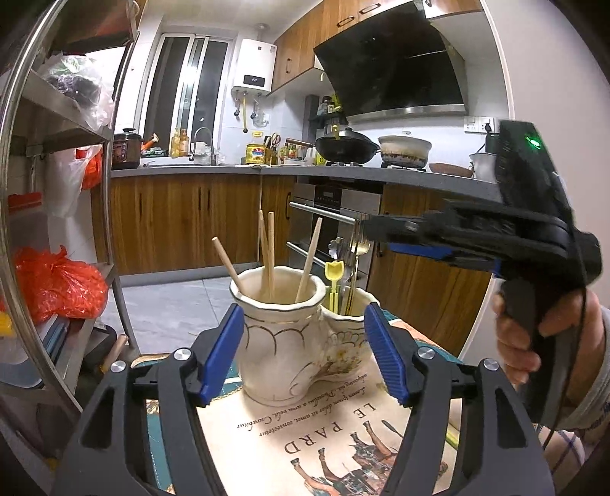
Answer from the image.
For point (409, 185) and point (433, 187), which is farther from the camera? Answer: point (409, 185)
Out of point (442, 321) and point (233, 413), which is closer in? Answer: point (233, 413)
camera to point (220, 225) distance pls Answer: ~59.7 in
Let me know the depth of point (171, 159). Answer: ~64.6 in
Please tell me the depth of point (236, 140) as seen from the camera. Answer: ~73.7 in
What distance is there between point (433, 187) and point (442, 321)? Answer: ~14.4 in
